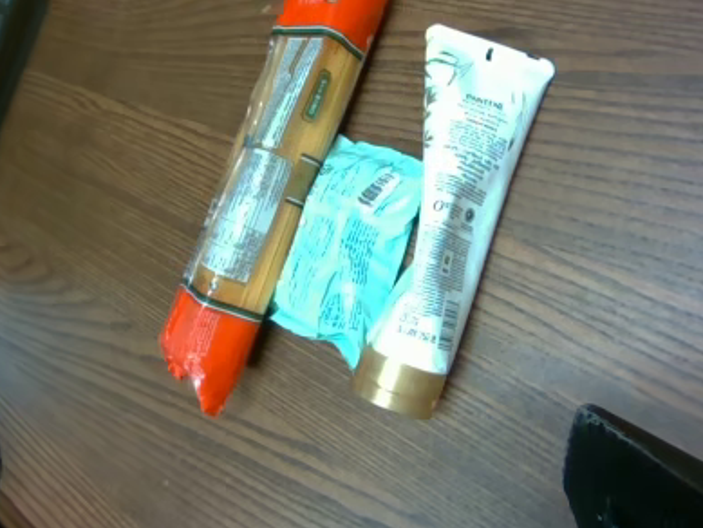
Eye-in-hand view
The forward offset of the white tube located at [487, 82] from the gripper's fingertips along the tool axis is 0.246 m.
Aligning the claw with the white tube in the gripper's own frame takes 0.110 m to the right and 0.009 m up.
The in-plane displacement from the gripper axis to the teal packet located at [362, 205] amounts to 0.048 m to the right and 0.064 m down.
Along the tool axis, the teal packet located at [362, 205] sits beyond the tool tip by 0.249 m.
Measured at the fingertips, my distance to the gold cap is 0.221 m.
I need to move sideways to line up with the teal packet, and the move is 0.048 m to the right.
